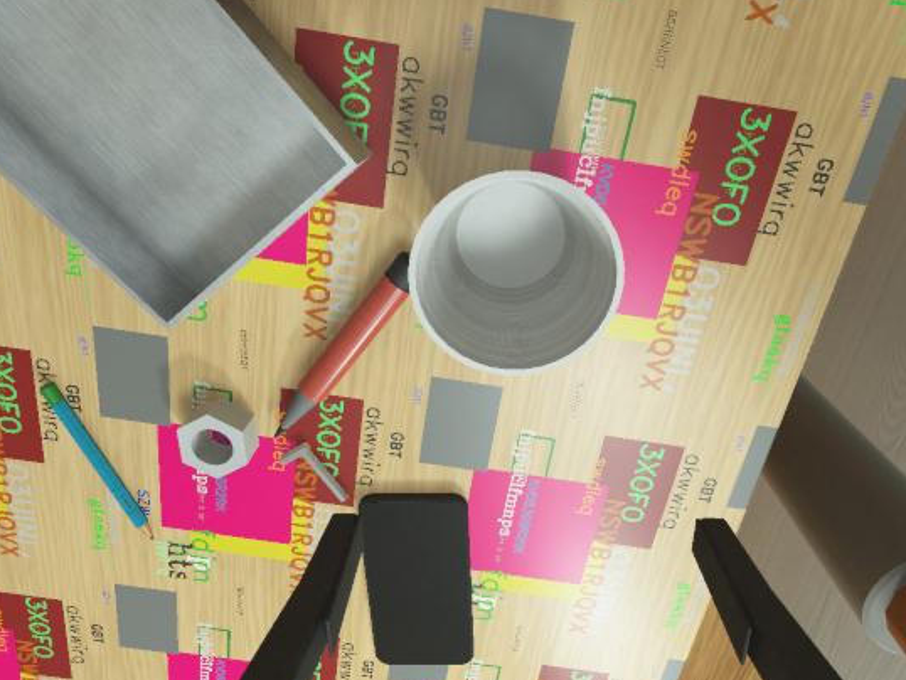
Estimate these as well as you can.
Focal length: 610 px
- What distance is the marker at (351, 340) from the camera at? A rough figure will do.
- In this image, the depth of the marker at (351, 340) is roughly 13 inches.
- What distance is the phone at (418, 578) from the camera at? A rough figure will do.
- In this image, the depth of the phone at (418, 578) is roughly 16 inches.
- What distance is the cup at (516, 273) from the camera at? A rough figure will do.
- In this image, the depth of the cup at (516, 273) is roughly 13 inches.
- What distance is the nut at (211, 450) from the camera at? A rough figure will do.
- In this image, the depth of the nut at (211, 450) is roughly 15 inches.
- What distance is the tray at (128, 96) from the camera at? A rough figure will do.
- In this image, the depth of the tray at (128, 96) is roughly 12 inches.
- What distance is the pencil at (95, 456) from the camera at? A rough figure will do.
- In this image, the depth of the pencil at (95, 456) is roughly 15 inches.
